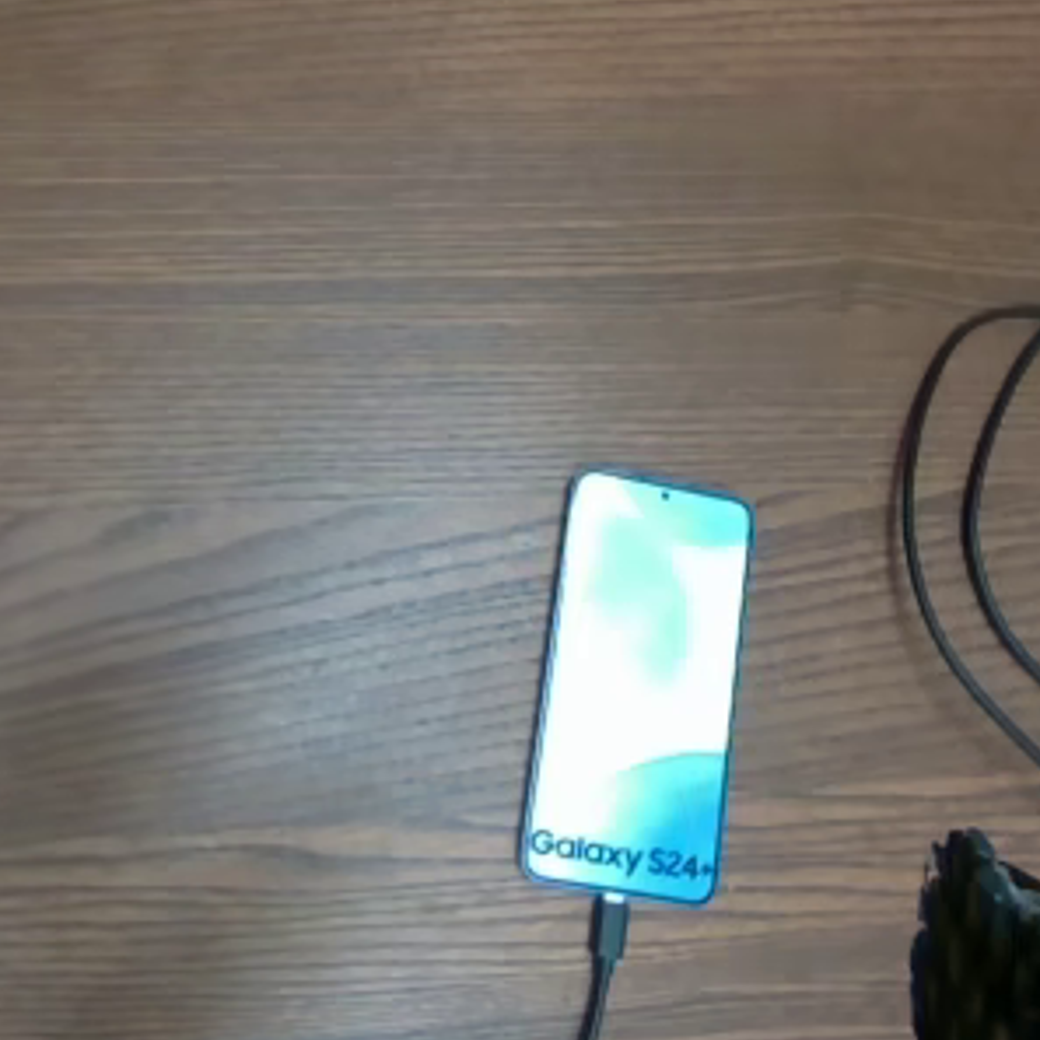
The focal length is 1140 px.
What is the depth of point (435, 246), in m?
0.470
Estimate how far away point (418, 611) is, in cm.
43.7
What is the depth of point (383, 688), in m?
0.429
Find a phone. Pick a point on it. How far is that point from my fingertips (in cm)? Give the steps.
Where the fingertips would meet: pixel (383, 908), depth ≈ 9.5 cm
Phone: pixel (653, 572), depth ≈ 44.6 cm
Forward = object depth - fingertip depth = 44.6 - 9.5 = 35.1 cm
Right of the fingertips ≈ 10.2 cm
Down from the fingertips ≈ -0.8 cm
Total distance = sqrt(forward^2 + right^2 + down^2) = sqrt(35.1^2 + 10.2^2 + (-0.8)^2) = 36.6 cm
